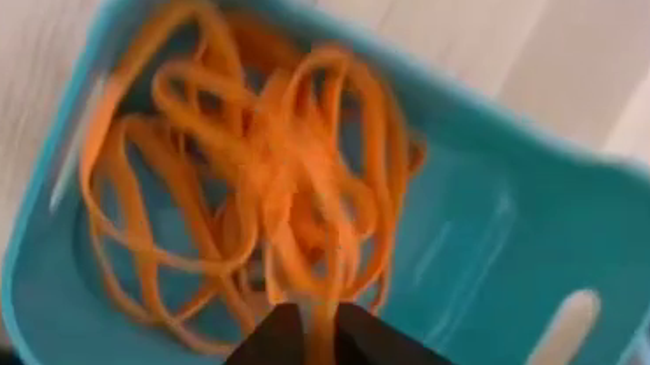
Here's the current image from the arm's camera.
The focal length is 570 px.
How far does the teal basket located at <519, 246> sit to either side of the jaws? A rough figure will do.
8 cm right.

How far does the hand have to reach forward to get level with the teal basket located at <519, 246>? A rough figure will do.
8 cm.

